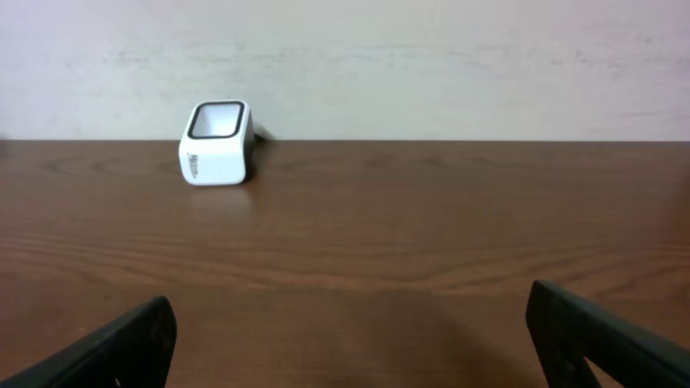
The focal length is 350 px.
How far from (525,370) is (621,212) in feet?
0.909

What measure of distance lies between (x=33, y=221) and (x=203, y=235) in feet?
0.739

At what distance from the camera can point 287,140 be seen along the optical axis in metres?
0.619

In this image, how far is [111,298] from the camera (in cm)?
32.0

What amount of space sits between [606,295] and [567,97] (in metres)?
0.365

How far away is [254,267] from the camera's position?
350 mm

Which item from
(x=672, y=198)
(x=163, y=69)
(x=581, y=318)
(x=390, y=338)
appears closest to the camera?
(x=581, y=318)

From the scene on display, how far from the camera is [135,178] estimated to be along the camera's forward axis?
1.694ft

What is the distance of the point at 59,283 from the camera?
0.337 meters

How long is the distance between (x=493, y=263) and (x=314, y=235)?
187 mm

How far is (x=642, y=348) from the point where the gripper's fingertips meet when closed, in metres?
0.063

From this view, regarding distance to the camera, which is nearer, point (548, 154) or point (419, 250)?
point (419, 250)

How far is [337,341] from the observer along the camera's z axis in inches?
10.89

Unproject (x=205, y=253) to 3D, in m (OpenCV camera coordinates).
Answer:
(-0.144, 0.065, 0.369)

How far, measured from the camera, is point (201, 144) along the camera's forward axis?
1.517 feet

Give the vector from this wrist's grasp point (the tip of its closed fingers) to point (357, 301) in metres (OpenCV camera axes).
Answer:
(0.014, 0.061, 0.215)

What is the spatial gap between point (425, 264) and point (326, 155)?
0.905 ft

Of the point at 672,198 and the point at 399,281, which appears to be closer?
the point at 399,281

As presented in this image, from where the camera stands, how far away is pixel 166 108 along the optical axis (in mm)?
610

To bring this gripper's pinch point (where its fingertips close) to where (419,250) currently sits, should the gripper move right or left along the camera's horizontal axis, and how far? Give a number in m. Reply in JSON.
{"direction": "right", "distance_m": 0.081}

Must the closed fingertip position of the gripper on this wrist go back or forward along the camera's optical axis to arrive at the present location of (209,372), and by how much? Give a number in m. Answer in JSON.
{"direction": "forward", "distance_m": 0.162}

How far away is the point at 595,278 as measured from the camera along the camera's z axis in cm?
32.4

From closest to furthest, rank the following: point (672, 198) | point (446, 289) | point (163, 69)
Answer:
point (446, 289), point (672, 198), point (163, 69)

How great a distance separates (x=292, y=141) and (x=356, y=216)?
0.249m

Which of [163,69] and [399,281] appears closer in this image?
[399,281]

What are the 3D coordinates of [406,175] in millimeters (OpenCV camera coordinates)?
(93, -25, 501)

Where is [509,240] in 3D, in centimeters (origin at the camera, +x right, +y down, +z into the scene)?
(18.0, 5.2, 37.4)
